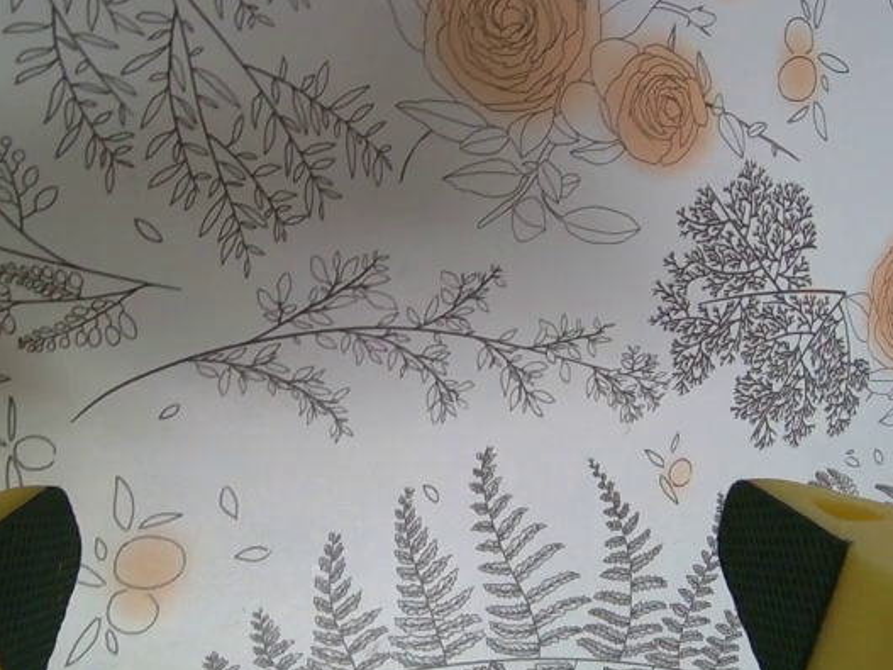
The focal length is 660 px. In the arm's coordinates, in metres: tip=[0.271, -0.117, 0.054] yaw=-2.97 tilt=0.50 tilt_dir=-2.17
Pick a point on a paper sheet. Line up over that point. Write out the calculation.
Paper sheet: pixel (390, 228)
Where the gripper would land: (321, 424)
Offset right in the image ≈ 0.016 m
Offset up in the image ≈ 0.039 m
Image right, in the arm's axes = (cos(yaw), sin(yaw)) = (cos(-2.97), sin(-2.97)) = (-0.985, -0.171)
Image up, in the arm's axes = (-sin(yaw), cos(yaw)) = (0.171, -0.985)
Move = offset right · image right + offset up · image up = 0.016 · (-0.985, -0.171) + 0.039 · (0.171, -0.985) = (-0.009, -0.041) m
Target = tip + move = (0.271, -0.117) + (-0.009, -0.041) = (0.262, -0.158) m
Distance to move = √((-0.009)² + (-0.041)²) = 0.042 m
Already lined up (within 0.02 m)? 0.042 ≥ 0.02, so no
